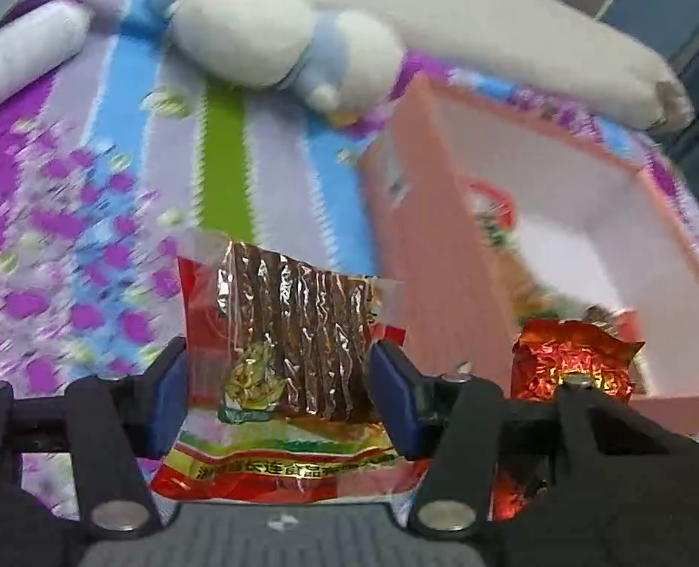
**How far from the camera would you say point 635,91 is?**
Its depth is about 0.993 m.

**What's the range from the camera to point 78,338?**
That's 0.303 m.

**What's the distance to point 557,282 from the camera position?**
Estimated at 0.578 m.

**Report the depth value at point 302,1.**
Estimated at 0.488 m.

**Okay, point 316,253 versus point 4,299: which one's closer to the camera?**
That's point 4,299.

